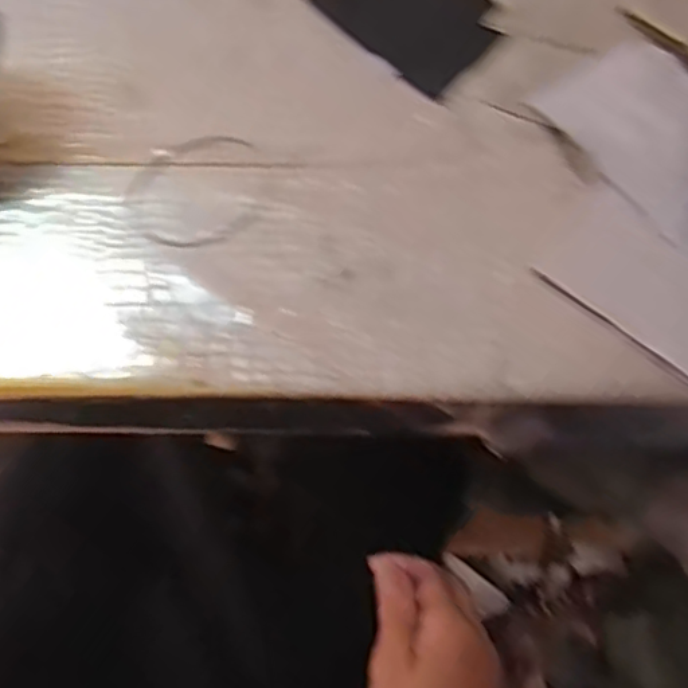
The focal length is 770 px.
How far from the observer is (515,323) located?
0.417 metres

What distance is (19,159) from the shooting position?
446 millimetres

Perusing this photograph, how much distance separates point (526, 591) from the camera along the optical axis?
109.0cm

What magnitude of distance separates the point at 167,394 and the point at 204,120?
0.577 ft

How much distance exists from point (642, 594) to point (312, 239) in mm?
742

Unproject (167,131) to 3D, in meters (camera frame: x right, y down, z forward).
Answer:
(-0.108, -0.130, 0.457)

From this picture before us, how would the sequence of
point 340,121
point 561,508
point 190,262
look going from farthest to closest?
point 561,508 → point 340,121 → point 190,262

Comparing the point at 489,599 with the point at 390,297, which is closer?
the point at 390,297

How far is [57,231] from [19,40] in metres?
0.139

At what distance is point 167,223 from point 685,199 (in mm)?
290

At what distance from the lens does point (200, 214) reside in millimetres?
431

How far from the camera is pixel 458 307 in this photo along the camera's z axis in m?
0.417

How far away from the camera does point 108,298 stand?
15.91 inches

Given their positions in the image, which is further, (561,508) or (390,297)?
(561,508)

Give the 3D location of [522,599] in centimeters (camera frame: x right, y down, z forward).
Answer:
(24.3, 35.1, 108.9)

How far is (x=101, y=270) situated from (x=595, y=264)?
10.76 inches

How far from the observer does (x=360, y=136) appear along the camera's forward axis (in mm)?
459

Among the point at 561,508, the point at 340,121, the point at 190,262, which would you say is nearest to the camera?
the point at 190,262

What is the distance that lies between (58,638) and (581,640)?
2.622 feet

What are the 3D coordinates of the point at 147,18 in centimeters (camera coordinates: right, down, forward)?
(-13.1, -21.7, 49.5)

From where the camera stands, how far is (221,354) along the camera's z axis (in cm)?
40.0

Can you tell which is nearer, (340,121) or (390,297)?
(390,297)

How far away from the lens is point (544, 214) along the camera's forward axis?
17.41 inches
